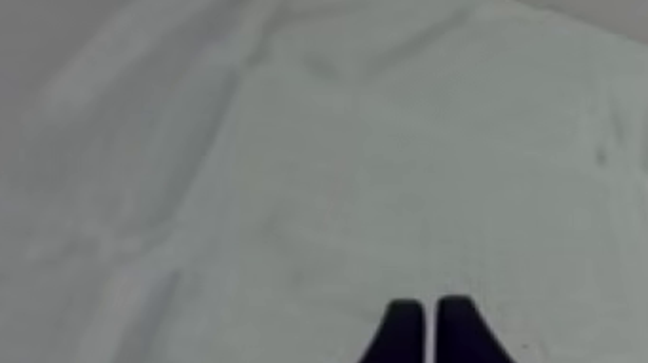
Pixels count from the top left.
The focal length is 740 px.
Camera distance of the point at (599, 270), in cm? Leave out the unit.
41.4
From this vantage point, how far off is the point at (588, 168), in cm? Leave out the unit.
49.0
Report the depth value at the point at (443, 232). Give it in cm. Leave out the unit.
41.4
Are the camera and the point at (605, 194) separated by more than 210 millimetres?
Yep.
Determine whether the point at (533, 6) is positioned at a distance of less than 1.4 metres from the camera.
Yep.
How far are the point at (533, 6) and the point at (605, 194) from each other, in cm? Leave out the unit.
26.1
